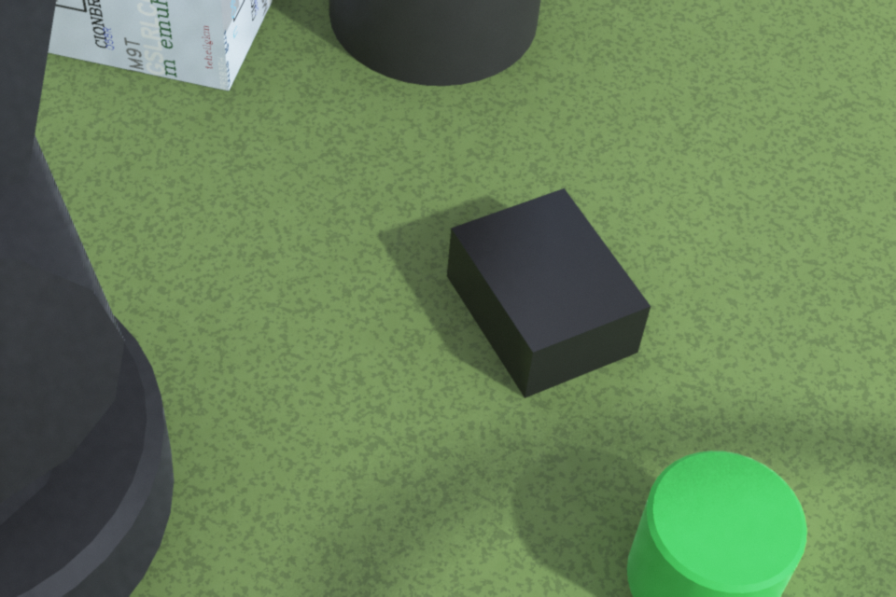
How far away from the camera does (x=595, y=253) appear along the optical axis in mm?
423

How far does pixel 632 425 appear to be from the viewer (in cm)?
41.4

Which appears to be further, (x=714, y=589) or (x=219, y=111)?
(x=219, y=111)

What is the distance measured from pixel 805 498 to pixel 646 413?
0.166ft

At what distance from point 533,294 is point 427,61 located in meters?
0.114

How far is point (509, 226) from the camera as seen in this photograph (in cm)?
42.8

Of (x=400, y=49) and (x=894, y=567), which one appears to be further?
(x=400, y=49)

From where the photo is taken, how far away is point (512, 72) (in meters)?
0.502

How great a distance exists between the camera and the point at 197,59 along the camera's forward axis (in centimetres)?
47.9

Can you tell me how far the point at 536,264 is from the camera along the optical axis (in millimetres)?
419

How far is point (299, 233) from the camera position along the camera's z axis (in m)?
0.451

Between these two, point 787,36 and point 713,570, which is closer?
point 713,570

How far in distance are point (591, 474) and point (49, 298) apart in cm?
18.4

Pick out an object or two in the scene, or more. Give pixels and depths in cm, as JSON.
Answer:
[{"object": "cylinder", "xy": [717, 531], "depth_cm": 35.5}]

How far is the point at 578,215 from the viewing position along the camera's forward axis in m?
0.432

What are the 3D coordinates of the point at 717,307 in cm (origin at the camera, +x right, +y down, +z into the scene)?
(8.4, 0.3, 44.3)

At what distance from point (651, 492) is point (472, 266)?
94mm

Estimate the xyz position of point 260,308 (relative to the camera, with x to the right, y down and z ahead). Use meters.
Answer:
(-0.057, 0.003, 0.432)
